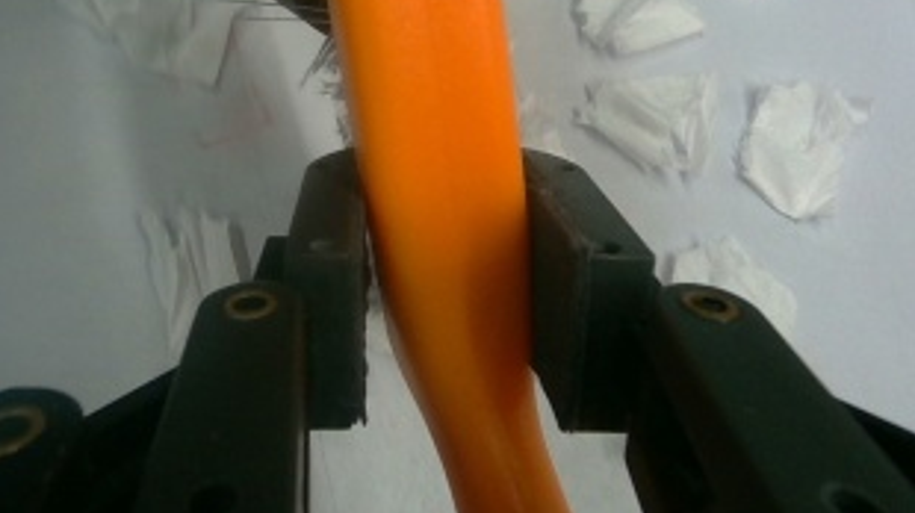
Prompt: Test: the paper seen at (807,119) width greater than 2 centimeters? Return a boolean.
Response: true

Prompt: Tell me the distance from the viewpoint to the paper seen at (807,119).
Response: 24.0 centimeters or so.

